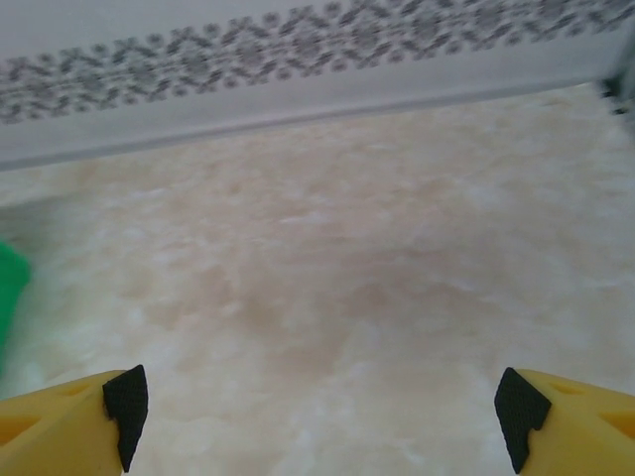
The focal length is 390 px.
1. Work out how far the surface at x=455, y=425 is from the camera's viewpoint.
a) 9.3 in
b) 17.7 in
a) 9.3 in
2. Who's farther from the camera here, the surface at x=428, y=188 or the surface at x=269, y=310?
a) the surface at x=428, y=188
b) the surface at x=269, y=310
a) the surface at x=428, y=188
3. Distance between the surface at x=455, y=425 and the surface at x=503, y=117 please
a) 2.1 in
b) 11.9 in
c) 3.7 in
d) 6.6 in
b) 11.9 in
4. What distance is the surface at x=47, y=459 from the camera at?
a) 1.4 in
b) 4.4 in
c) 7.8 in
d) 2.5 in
d) 2.5 in
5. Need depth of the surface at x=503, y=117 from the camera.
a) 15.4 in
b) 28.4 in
a) 15.4 in
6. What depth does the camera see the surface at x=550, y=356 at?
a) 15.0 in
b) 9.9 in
b) 9.9 in
